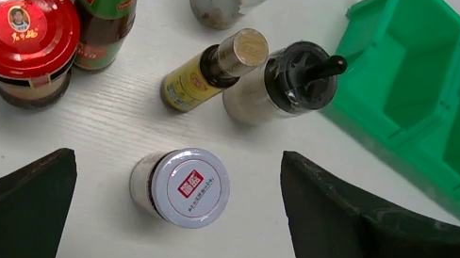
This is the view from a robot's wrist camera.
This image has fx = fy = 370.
Operator: Should the end effector go left or right so it's aligned with the red-labelled jar located at (20, 23)?
Robot: left
Operator: What is the fingertip distance to the white-lidded jar located at (181, 186)?
Robot: ~13.4 centimetres
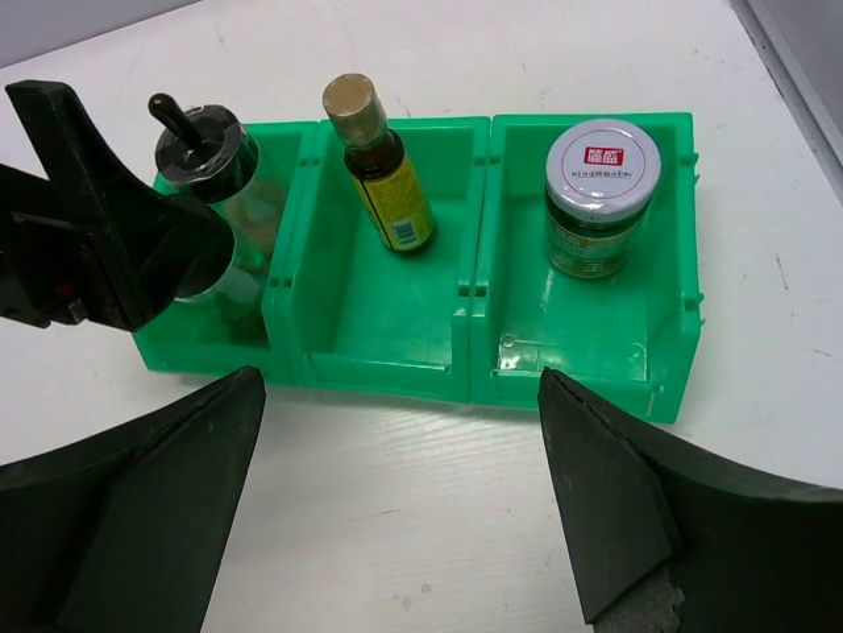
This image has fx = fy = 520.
Operator: Should the end effector go left or right so it's aligned with the green divided bin located at (457, 322)?
Robot: right
Operator: What is the fingertip distance to the yellow-capped bottle located at (378, 164)?
Robot: ~18.5 centimetres
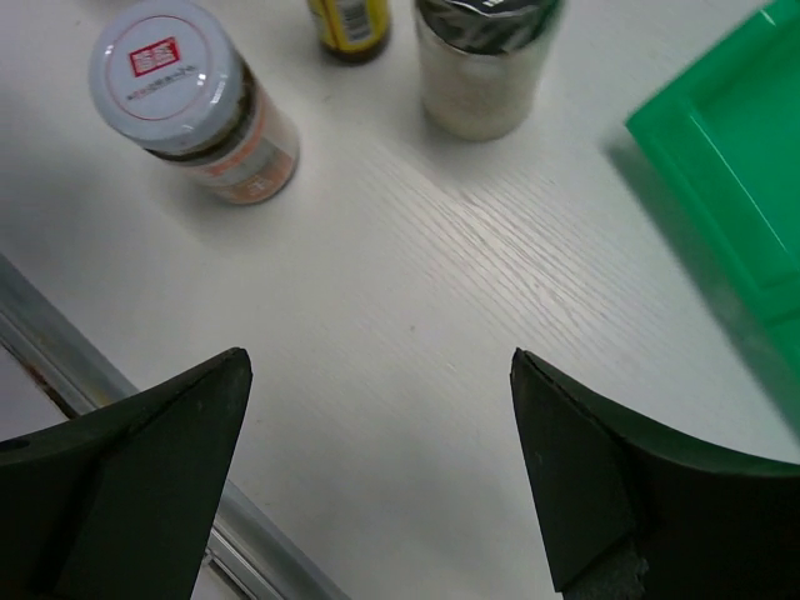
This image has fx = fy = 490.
Operator: Should the end effector go left or right so it's aligned with the white-lidded jar located at (173, 86)?
Robot: left
Operator: What is the fingertip distance to the dark yellow-capped bottle located at (354, 28)?
Robot: ~19.6 centimetres
